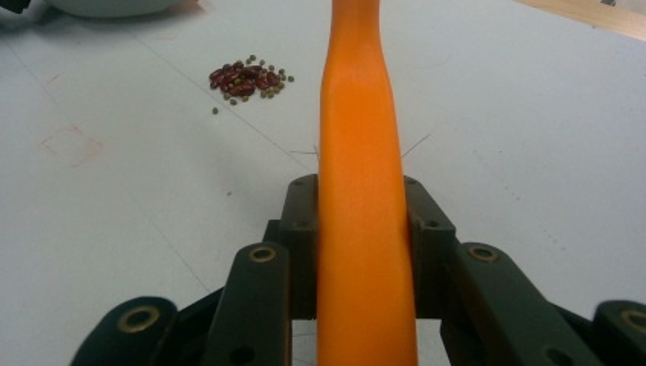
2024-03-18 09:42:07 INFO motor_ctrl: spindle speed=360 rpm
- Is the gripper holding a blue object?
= No, the object is orange.
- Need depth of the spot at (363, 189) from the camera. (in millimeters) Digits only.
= 87
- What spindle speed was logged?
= 360 rpm
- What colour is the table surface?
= White or light grey.
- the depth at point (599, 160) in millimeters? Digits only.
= 215
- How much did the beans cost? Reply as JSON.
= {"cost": null, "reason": "can't tell from the photo"}
